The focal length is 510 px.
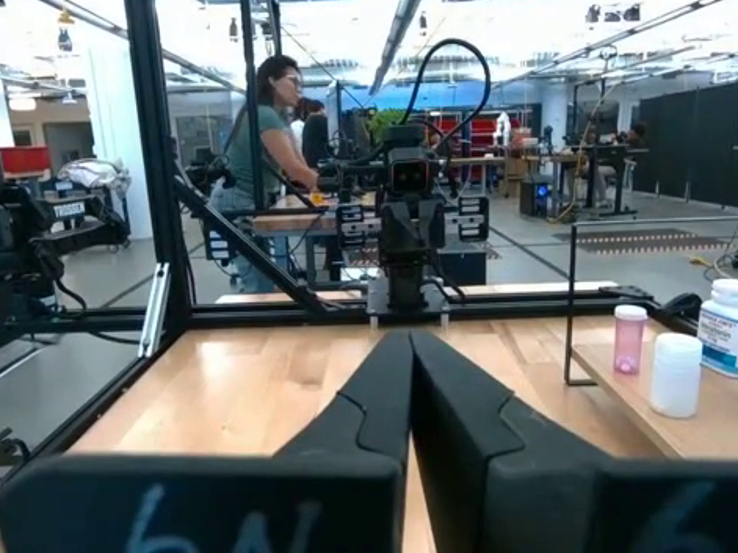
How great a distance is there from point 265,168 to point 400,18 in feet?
8.012

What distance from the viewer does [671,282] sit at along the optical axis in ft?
10.876

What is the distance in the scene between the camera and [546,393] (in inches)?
21.59

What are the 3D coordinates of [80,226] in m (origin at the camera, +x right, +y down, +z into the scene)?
(-0.491, -0.085, 0.837)

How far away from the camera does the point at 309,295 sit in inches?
31.21

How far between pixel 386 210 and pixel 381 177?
7.6cm

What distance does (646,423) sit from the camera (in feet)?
1.316

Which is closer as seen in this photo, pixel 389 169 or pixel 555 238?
pixel 389 169

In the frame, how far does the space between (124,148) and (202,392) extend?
382.6cm

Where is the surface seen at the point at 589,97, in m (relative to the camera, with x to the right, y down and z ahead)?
(2.078, -1.684, 4.741)

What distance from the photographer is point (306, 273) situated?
7.785ft

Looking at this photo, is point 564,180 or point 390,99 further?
point 564,180

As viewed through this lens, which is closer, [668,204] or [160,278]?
[160,278]

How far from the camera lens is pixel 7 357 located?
248.7 centimetres

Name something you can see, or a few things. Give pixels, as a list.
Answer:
- person (268,137)

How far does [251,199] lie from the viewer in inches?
89.15

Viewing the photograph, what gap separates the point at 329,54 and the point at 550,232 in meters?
2.443

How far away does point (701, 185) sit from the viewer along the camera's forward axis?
4127 millimetres
